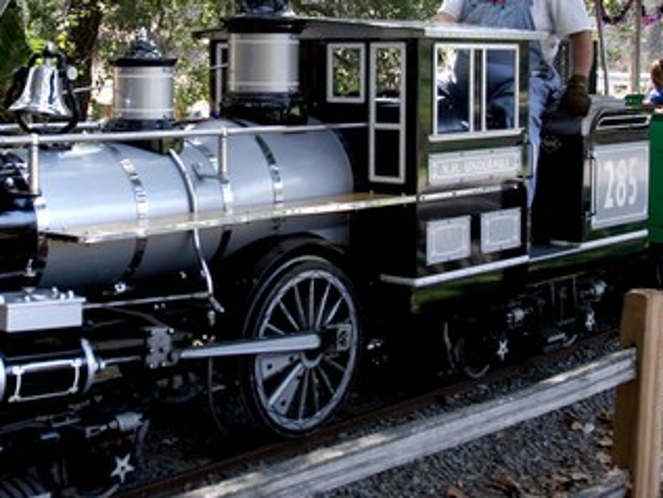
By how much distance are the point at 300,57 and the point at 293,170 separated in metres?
1.10

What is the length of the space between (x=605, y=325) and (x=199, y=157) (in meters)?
4.46

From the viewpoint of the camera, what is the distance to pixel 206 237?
249 inches

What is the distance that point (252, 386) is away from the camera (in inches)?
249

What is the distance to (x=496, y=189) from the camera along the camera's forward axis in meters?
7.62

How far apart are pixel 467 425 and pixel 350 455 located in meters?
0.62

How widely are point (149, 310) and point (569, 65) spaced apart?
152 inches

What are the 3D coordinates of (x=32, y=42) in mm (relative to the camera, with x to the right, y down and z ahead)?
(-2411, -1661, 9984)

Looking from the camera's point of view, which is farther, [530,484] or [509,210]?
[509,210]

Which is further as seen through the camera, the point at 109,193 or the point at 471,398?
the point at 471,398

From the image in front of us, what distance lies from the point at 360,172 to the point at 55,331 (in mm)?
2446

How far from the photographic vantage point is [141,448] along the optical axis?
19.9 ft

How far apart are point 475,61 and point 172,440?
108 inches

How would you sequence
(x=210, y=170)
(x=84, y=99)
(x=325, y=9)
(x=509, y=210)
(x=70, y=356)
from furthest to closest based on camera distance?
(x=325, y=9) > (x=84, y=99) > (x=509, y=210) > (x=210, y=170) > (x=70, y=356)

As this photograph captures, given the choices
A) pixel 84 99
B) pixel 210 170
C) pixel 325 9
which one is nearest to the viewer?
pixel 210 170

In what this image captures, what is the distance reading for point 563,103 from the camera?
27.9 feet

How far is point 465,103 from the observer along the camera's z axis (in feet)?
24.7

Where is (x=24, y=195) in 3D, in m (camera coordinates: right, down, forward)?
(-1.31, -0.23, 5.31)

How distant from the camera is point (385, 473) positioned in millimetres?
6360

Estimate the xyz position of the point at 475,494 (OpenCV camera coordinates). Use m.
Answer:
(0.69, 1.19, 6.25)

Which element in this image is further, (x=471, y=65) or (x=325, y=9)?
(x=325, y=9)

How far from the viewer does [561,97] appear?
8.65 metres

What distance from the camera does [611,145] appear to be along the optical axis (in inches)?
346
